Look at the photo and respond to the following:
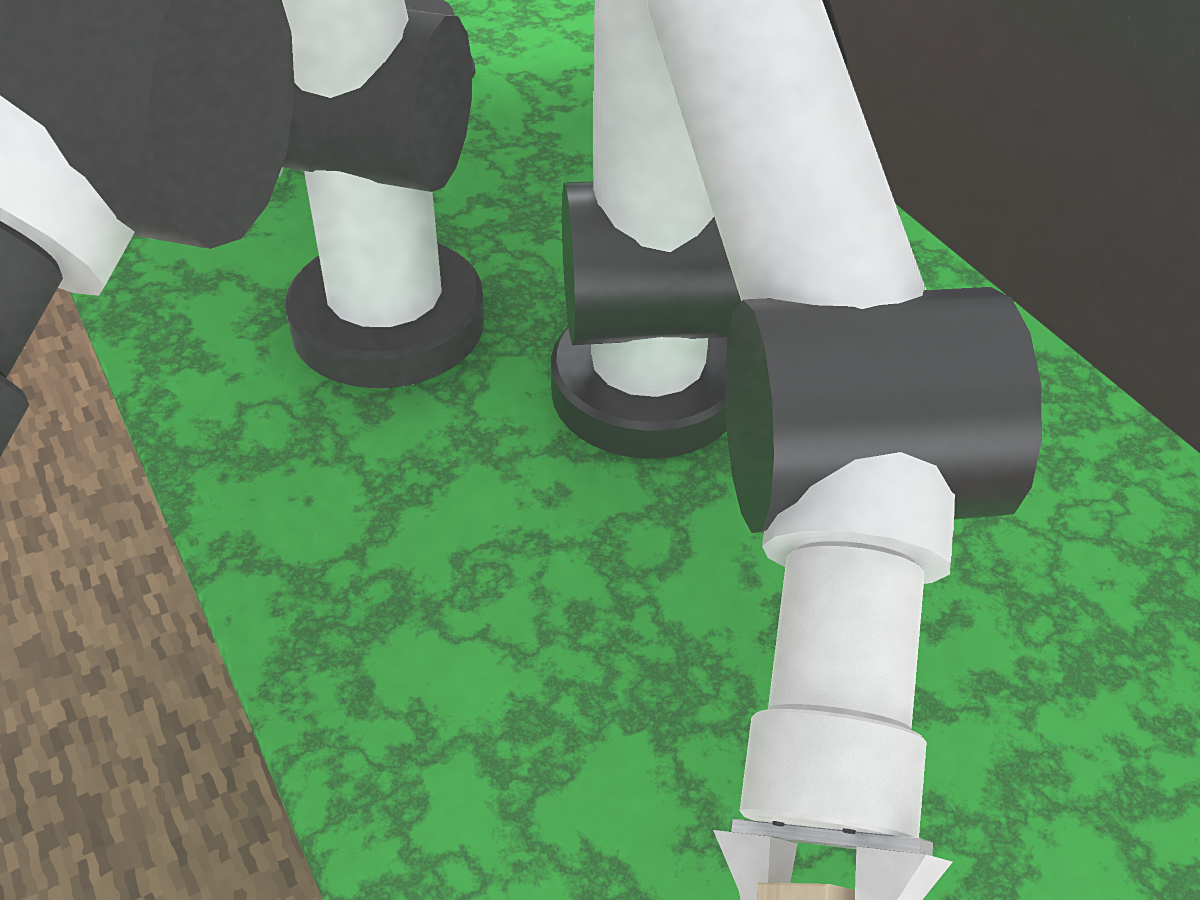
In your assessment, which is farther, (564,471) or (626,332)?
(564,471)

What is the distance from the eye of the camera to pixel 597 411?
0.838m

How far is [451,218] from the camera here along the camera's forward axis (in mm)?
1045

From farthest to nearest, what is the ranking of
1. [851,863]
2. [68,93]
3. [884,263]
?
[851,863], [884,263], [68,93]

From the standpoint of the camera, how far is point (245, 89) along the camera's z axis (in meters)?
0.475

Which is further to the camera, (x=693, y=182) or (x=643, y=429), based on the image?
(x=643, y=429)

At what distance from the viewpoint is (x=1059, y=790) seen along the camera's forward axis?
68.7 centimetres

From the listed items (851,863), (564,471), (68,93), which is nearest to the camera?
(68,93)

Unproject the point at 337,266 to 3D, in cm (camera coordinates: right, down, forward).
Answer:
(-18.0, -12.6, 86.3)

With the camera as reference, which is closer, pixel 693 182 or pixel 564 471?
pixel 693 182

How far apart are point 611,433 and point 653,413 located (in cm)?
3.1

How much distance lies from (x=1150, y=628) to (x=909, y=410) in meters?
0.350

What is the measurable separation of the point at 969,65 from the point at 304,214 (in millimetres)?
707

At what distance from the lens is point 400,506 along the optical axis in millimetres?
822

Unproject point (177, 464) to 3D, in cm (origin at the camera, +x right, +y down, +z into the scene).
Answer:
(-28.4, 1.0, 84.5)

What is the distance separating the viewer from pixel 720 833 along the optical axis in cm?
52.7

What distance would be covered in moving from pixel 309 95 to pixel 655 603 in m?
0.372

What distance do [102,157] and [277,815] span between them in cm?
136.6

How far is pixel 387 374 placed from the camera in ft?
2.906

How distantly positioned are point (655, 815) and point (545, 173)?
0.612 metres

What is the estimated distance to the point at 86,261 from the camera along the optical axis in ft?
1.458

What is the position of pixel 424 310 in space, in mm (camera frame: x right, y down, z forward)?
(-126, -100, 903)

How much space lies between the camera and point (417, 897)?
63.8cm
